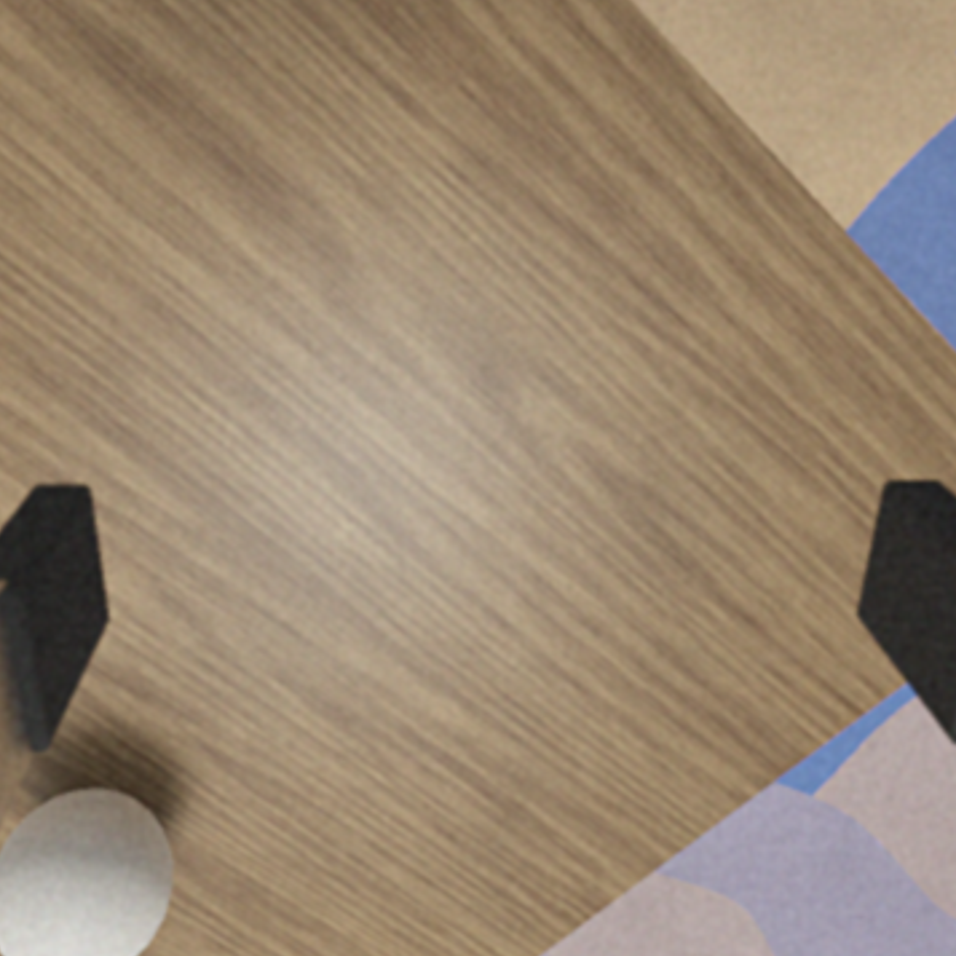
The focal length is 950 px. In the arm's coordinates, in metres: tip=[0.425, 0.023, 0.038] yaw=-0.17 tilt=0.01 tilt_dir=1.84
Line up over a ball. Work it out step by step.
Ball: pixel (78, 887)
Going straight down, the gripper lands at: (452, 326)
Error right in the image ≈ -0.084 m
Error up in the image ≈ -0.120 m
Image right, in the arm's axes = (cos(yaw), sin(yaw)) = (cos(-0.17), sin(-0.17)) = (0.986, -0.169)
Image up, in the arm's axes = (-sin(yaw), cos(yaw)) = (0.169, 0.986)
Move = error right × image right + error up × image up = -0.084 × (0.986, -0.169) + (-0.120) × (0.169, 0.986) = (-0.103, -0.104) m
Target = tip + move = (0.425, 0.023) + (-0.103, -0.104) = (0.322, -0.081) m
Distance to move = √((-0.103)² + (-0.104)²) = 0.146 m
Lined up to begin with (within 0.02 m)? 0.146 ≥ 0.02, so no
